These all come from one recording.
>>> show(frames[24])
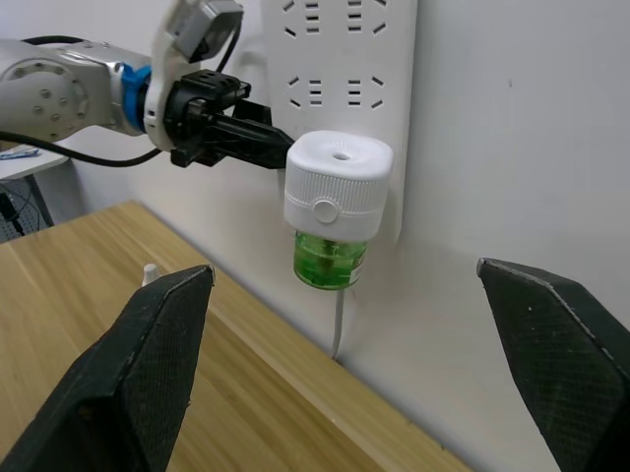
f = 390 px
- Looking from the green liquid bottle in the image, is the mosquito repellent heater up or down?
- Up.
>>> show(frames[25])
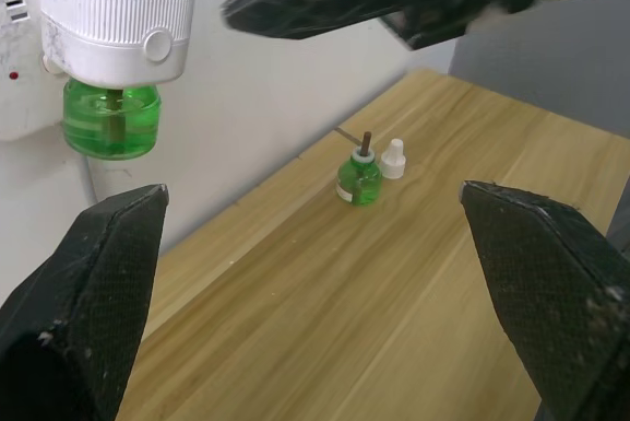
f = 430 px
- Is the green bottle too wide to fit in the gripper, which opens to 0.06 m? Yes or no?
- No.
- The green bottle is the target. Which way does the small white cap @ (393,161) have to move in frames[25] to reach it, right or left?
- Left.
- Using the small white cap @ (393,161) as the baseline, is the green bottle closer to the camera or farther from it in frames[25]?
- Closer.
